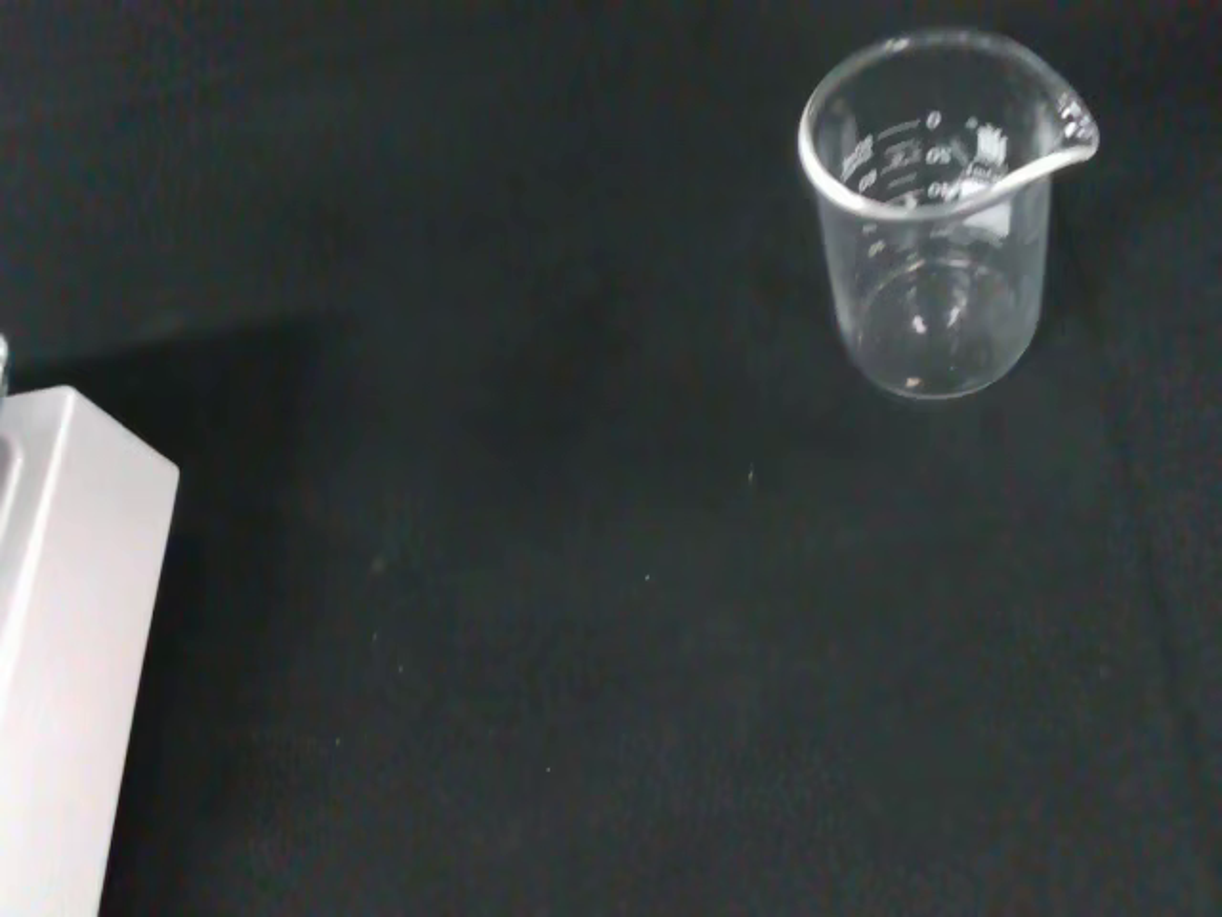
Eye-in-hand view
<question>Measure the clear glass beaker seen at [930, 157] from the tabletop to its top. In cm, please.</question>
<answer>7.3</answer>
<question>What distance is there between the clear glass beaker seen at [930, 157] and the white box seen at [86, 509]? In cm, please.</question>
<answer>22.8</answer>
